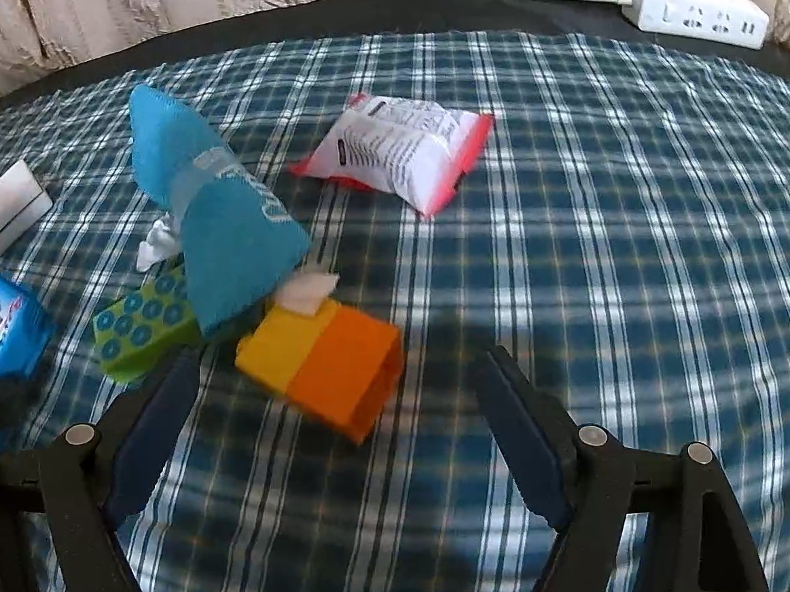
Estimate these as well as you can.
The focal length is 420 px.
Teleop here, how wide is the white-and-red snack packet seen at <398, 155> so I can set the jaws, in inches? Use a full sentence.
To fit around the white-and-red snack packet seen at <398, 155>, the fingers should spread 2.5 inches.

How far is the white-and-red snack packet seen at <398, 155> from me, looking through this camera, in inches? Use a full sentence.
The white-and-red snack packet seen at <398, 155> appears at a camera distance of 6.5 inches.

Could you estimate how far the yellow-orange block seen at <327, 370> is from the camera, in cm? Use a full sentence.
The distance between the lens and the yellow-orange block seen at <327, 370> is 10.9 centimetres.

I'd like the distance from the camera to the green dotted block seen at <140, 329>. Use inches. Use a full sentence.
Relative to the camera, the green dotted block seen at <140, 329> sits at a depth of 5.8 inches.

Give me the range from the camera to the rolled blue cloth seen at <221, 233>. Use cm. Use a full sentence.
Looking through the camera, the rolled blue cloth seen at <221, 233> is about 13.1 centimetres away.

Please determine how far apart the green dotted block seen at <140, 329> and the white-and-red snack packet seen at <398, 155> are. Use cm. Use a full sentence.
The estimated distance from the white-and-red snack packet seen at <398, 155> to the green dotted block seen at <140, 329> is 12.3 centimetres.

